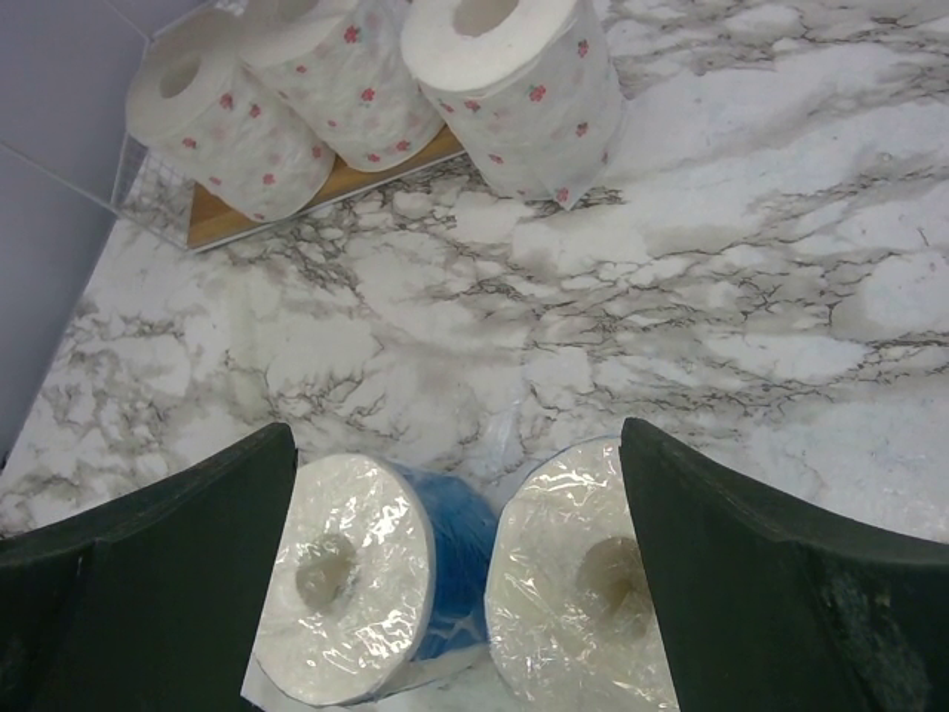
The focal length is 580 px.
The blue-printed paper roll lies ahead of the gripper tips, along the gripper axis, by 1.7 cm.
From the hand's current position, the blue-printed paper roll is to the left.
